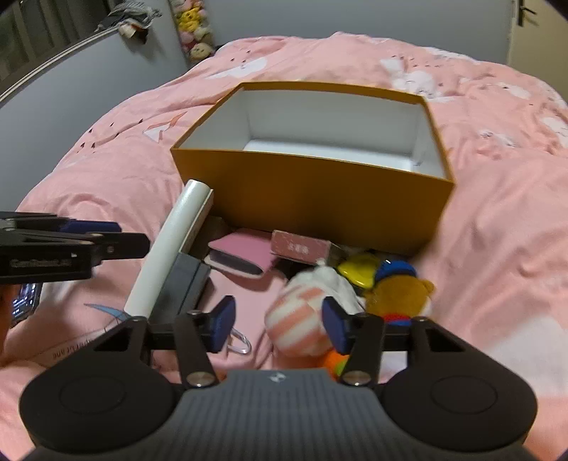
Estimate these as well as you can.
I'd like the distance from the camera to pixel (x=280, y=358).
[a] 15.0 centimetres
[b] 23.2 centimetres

b

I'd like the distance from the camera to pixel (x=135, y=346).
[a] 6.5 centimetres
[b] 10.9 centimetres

a

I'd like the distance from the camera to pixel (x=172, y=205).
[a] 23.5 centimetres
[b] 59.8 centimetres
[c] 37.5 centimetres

c

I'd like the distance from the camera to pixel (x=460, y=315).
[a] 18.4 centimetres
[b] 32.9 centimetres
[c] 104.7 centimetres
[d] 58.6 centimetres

a

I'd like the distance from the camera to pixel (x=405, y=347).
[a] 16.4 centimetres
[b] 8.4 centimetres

b

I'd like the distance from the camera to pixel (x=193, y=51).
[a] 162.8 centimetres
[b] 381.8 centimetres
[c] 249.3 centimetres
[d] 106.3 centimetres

a

